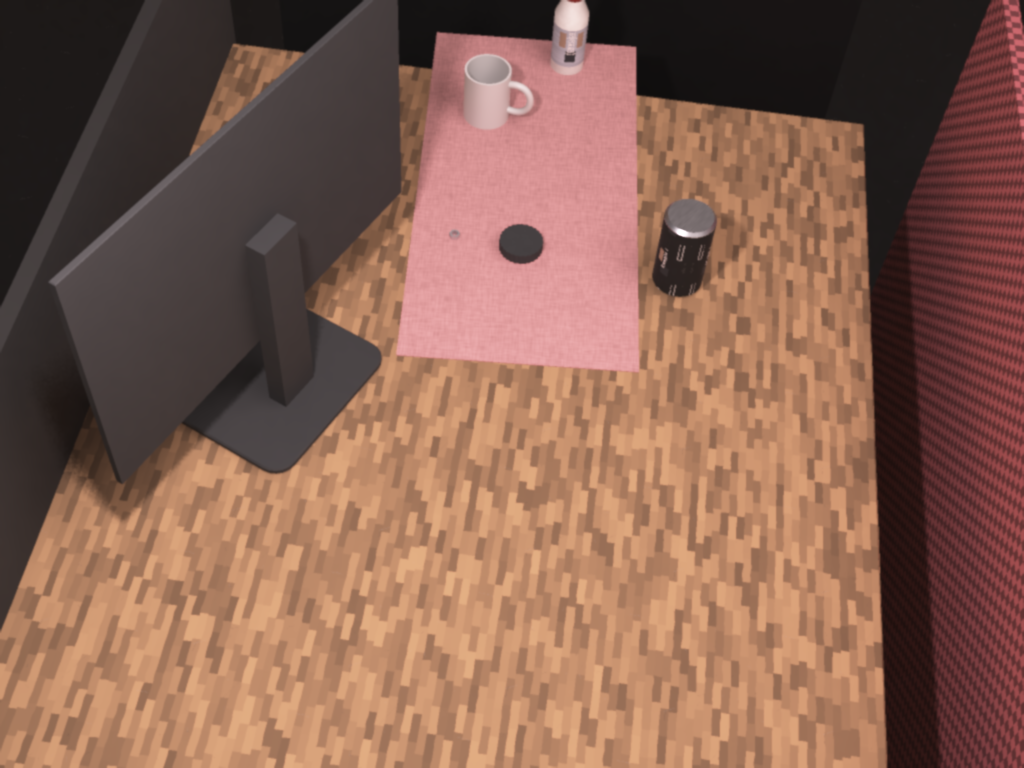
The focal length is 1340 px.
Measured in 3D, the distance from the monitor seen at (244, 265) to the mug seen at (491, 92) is 0.59 m.
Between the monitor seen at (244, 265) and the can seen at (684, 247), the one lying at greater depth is the can.
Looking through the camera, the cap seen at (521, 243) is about 1.77 m away.
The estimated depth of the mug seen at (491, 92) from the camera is 1.86 m.
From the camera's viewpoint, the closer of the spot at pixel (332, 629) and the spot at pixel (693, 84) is the spot at pixel (332, 629).
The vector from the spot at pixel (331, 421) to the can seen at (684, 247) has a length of 0.48 m.
